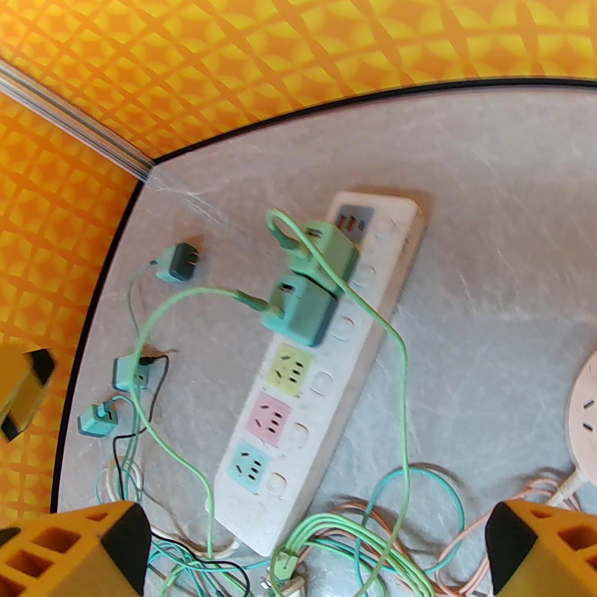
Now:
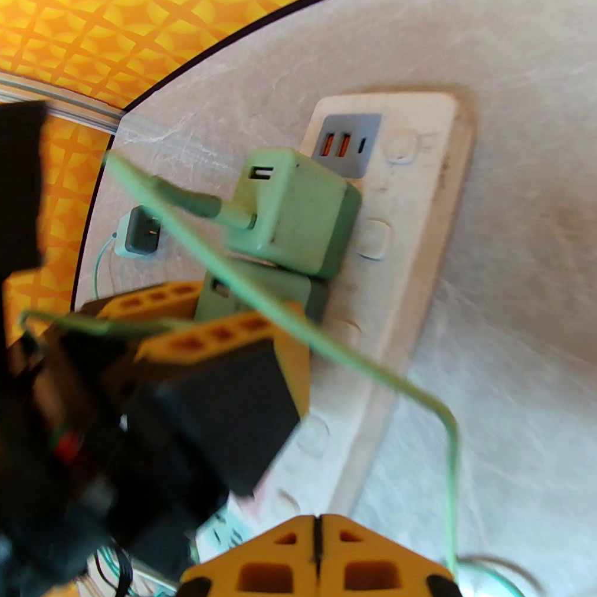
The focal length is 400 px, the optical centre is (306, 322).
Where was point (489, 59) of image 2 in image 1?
[439, 174]
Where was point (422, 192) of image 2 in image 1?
[388, 252]
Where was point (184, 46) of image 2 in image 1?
[222, 121]
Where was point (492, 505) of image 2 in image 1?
[424, 428]
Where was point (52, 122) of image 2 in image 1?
[93, 155]
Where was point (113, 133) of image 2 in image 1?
[142, 179]
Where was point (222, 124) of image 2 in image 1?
[254, 193]
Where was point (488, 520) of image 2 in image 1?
[422, 438]
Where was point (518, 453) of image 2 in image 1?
[437, 395]
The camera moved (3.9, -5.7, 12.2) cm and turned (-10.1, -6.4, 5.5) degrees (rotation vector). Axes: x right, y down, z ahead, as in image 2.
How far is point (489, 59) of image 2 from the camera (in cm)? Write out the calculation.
In image 1: (439, 174)
Lens distortion: too large to triangulate
Depth by eye ≈ 15.1 cm
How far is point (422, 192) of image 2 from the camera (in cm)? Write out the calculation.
In image 1: (388, 252)
Lens distortion: too large to triangulate
Depth by eye ≈ 14.0 cm
